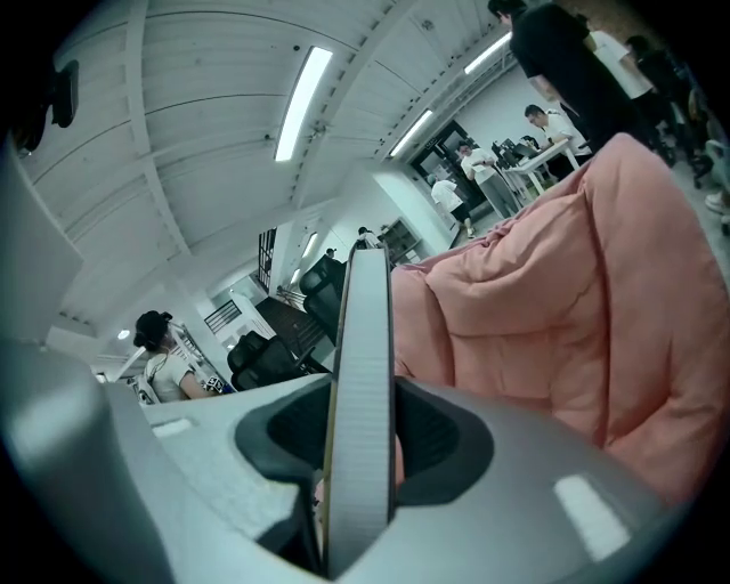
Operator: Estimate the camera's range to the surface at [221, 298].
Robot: 4.87 m
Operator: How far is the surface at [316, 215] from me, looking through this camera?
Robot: 4.01 m
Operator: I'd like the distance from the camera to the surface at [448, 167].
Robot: 3.90 m
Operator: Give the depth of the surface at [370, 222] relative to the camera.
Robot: 3.74 m
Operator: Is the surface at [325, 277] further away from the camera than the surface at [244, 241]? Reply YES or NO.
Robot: NO
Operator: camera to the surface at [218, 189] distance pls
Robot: 1.57 m
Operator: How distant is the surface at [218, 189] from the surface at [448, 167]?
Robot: 5.28 m
